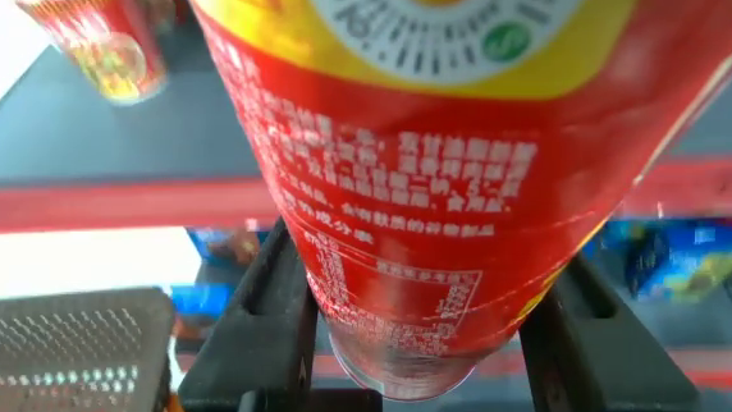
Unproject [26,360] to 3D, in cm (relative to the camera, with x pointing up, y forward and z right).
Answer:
(-12.0, 33.1, -26.4)

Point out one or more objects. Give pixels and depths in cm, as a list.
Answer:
- held chip can [415, 206]: 4.4 cm
- shelf [83, 142]: 33.7 cm

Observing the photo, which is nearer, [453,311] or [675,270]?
[453,311]

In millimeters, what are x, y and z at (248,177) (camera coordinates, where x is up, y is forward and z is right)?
(20, 303, -82)

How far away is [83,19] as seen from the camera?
302mm

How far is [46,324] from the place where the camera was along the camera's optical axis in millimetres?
310

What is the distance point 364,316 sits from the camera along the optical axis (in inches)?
2.81

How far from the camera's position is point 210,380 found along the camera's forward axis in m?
0.064

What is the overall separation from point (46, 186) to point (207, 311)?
0.316m

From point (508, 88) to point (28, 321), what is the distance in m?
0.387

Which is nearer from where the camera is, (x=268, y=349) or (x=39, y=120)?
(x=268, y=349)

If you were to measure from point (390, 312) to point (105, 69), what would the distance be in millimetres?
361

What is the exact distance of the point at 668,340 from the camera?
0.583 meters

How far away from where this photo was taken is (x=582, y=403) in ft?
0.202

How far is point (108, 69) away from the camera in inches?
13.24

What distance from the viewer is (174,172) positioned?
310 millimetres
